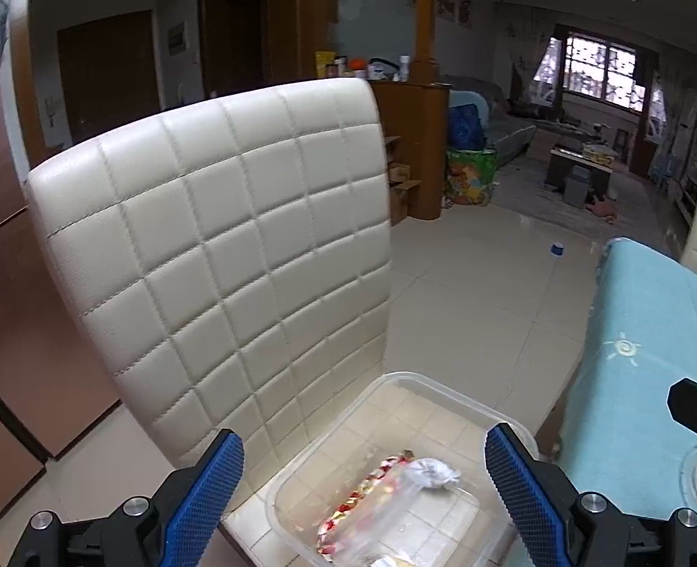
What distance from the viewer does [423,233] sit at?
214.8cm

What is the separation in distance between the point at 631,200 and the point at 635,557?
431.6 cm

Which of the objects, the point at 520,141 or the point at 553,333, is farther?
the point at 520,141

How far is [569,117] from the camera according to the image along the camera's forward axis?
4525 millimetres

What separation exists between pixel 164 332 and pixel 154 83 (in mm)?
4031

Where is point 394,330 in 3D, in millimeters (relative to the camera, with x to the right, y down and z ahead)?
(184, 185, 1451)

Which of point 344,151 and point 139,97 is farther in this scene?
point 139,97

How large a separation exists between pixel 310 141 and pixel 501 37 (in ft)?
19.68

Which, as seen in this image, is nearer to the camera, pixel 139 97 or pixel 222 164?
pixel 222 164

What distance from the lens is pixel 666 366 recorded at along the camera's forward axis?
257 millimetres

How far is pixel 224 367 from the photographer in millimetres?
360

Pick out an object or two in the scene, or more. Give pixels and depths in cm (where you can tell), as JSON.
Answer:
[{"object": "crumpled white paper", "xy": [430, 473], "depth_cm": 45.2}, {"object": "cream quilted chair", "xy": [221, 272], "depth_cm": 33.5}, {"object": "red-gold wrapper", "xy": [349, 509], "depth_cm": 42.9}, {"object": "clear plastic bin", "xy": [427, 397]}]

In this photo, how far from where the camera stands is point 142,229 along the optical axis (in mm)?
262

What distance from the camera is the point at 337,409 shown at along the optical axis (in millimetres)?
573

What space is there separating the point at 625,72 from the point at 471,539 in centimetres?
620.2

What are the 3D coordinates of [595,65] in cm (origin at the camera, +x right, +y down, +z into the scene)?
(358.2, -345.6, 387.0)

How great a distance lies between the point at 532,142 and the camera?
395.9 centimetres

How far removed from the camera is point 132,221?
0.833 feet
